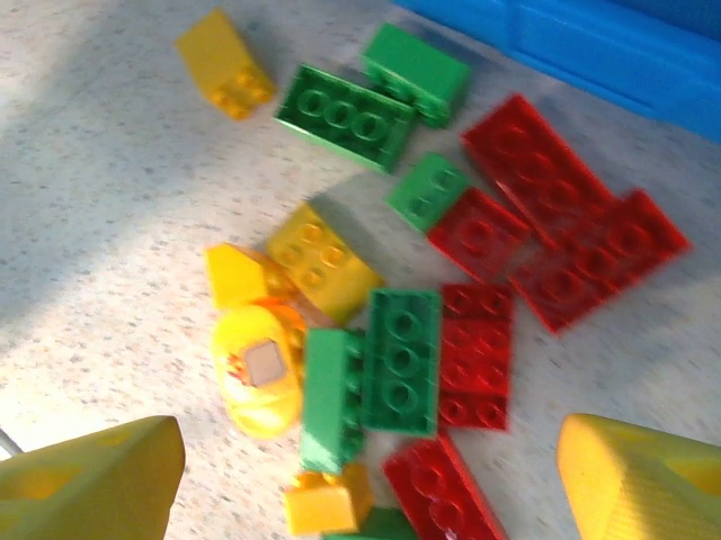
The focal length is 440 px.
Scanning the photo from the right edge inward, does the yellow brick near 223,70 show up earlier than the green brick near 434,185?
no
Suppose the picture is reflected across a vertical line. Would the green brick near 434,185 then sit to the right or left of the yellow brick near 223,70?
left
Which has less clearance from the photo's top edge, the yellow brick near 223,70 or the green brick near 434,185?
the yellow brick
